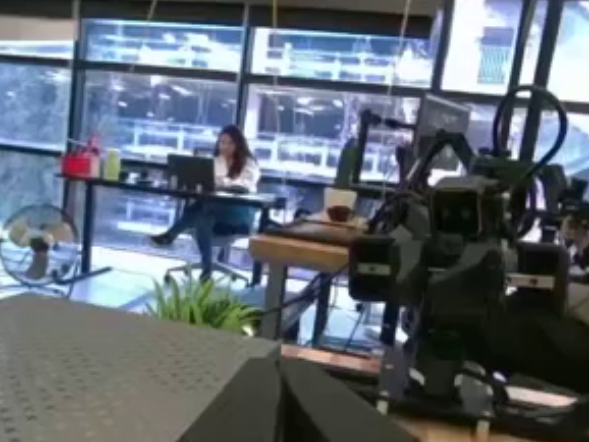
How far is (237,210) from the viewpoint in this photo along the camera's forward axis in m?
4.355

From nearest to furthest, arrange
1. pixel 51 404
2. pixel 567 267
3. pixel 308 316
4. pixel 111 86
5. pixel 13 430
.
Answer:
pixel 13 430, pixel 51 404, pixel 567 267, pixel 308 316, pixel 111 86

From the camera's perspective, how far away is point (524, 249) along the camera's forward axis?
572mm

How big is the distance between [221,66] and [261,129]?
1.704 feet

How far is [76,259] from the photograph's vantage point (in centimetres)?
454.3

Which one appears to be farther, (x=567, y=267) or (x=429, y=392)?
(x=429, y=392)

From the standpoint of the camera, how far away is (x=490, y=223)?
0.601m

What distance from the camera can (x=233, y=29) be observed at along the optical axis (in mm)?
4556

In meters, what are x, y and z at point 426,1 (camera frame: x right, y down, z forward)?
(0.800, -1.351, 4.322)

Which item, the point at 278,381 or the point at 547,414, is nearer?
the point at 278,381

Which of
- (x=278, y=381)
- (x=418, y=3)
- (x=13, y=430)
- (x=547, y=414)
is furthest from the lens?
(x=418, y=3)

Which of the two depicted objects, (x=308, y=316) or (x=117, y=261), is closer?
(x=308, y=316)

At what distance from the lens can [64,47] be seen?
4.740m

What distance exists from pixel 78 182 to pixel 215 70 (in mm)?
1227

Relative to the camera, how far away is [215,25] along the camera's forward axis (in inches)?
180.34

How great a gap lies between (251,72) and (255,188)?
2.761ft

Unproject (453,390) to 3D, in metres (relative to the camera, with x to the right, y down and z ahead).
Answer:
(0.176, 0.191, 0.750)

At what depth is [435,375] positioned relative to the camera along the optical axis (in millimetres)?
744

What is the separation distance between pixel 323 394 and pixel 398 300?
52.1cm

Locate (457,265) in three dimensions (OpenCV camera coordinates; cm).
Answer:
(13.5, 3.9, 57.1)

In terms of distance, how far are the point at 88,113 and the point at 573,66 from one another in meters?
3.173

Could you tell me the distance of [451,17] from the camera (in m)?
4.269

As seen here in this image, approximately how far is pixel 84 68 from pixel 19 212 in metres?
1.146
